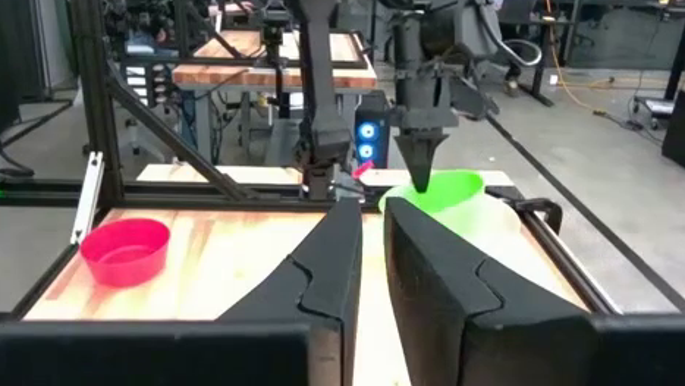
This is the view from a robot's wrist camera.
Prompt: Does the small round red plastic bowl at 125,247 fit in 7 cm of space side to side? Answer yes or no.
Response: No

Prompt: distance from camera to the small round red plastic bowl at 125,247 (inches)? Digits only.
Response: 28.2

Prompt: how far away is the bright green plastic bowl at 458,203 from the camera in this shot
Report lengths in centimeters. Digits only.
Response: 80.4

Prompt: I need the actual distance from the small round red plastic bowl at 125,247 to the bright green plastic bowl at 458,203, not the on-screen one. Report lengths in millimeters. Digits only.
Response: 534

